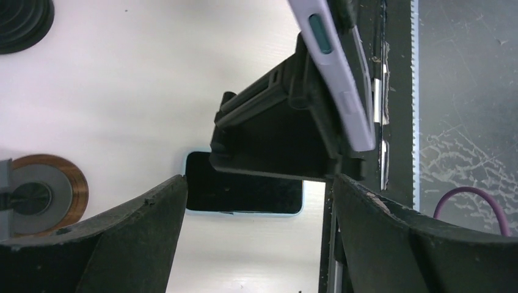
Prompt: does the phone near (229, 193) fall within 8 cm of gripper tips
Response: no

